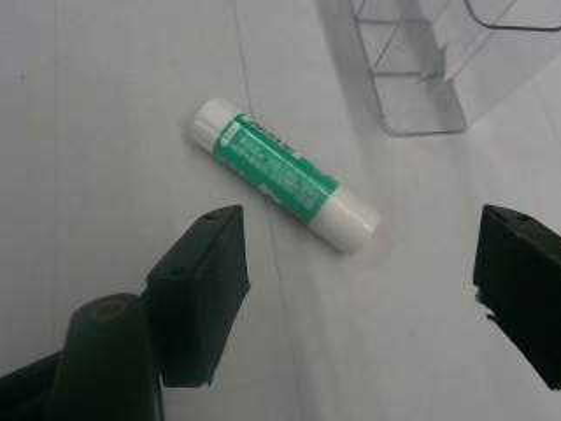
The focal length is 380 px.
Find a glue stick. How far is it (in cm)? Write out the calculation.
Pixel: (234, 137)
Opposite edges: (199, 111), (367, 237)
Size in pixels = √((367 - 199)² + (237 - 111)²) = 210 px
Physical size ≈ 9.5 cm
Depth = focal length · physical size / size in pixels = 380 · 9.5 / 210 = 17.2 cm
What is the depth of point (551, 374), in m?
0.072
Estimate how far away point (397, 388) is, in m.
0.178
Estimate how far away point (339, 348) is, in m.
0.177
